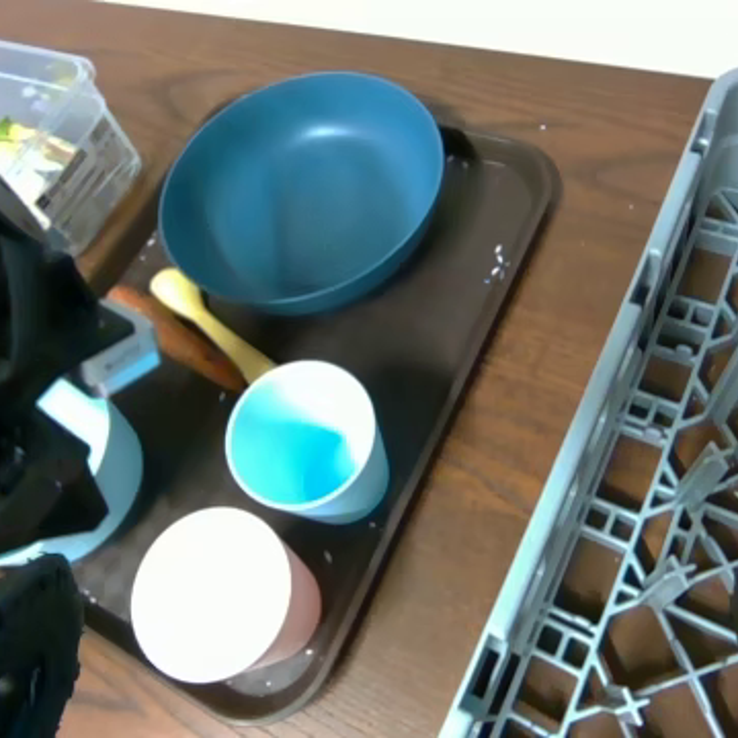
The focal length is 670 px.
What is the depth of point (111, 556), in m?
0.413
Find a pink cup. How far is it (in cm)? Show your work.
Location: (224, 591)
Endpoints: (194, 512), (246, 670)
Span in pixels = sqrt((246 - 194)^2 + (670 - 512)^2) = 166 px
Physical span: about 7.6 cm
Distance from the camera = focal length * physical span / span in pixels = 670 * 7.6 / 166 = 30.7 cm
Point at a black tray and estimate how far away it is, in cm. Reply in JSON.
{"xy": [406, 337], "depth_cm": 43.7}
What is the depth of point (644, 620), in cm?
33.2
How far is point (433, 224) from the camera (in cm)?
47.2
